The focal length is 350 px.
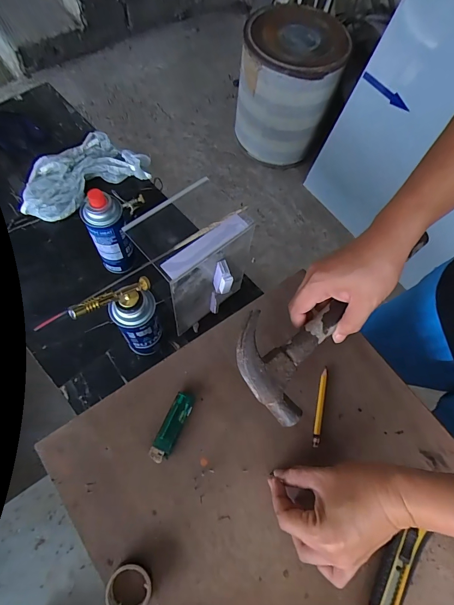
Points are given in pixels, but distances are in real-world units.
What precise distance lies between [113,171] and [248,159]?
3.103 ft

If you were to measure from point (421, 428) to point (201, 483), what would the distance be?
28.7cm

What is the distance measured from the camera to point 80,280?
0.691 metres

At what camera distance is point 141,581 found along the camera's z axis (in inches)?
13.59

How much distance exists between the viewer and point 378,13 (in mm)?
1455

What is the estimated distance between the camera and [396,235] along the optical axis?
352mm

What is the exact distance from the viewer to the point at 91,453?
1.314ft

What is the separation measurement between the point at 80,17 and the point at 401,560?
7.359 ft

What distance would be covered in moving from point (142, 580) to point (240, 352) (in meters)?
0.248

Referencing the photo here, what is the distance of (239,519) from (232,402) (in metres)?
0.127

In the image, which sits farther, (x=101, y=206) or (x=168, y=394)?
(x=101, y=206)

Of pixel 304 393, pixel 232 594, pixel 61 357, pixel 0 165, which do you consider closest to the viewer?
pixel 232 594

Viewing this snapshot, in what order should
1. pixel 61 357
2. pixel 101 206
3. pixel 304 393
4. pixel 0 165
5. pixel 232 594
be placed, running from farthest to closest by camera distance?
pixel 0 165 → pixel 61 357 → pixel 101 206 → pixel 304 393 → pixel 232 594

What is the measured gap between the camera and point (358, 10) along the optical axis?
152.3cm

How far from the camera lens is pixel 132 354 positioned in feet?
2.097

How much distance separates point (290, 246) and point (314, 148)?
0.472 meters

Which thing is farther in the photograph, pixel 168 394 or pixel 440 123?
pixel 440 123

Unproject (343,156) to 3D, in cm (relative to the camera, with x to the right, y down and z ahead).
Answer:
(46.7, -58.5, 138.3)

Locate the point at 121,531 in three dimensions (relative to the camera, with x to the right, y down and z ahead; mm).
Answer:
(-114, 248, 373)

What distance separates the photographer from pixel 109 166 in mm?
772

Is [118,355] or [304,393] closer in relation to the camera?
[304,393]

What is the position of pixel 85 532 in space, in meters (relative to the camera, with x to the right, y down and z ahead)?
(-0.151, 0.247, 0.370)

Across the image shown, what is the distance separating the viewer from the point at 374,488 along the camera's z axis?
318mm
